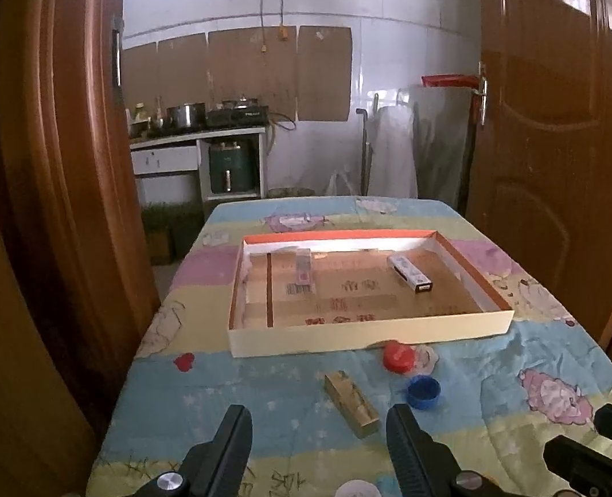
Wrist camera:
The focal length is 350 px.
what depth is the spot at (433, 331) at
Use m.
Approximately 0.329 m
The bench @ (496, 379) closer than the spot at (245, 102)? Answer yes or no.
Yes
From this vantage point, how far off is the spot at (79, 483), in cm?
Approximately 19.1 cm
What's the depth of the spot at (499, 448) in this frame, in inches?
Approximately 8.3 in
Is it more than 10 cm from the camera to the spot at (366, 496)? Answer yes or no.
Yes
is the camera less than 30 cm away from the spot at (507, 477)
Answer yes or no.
Yes
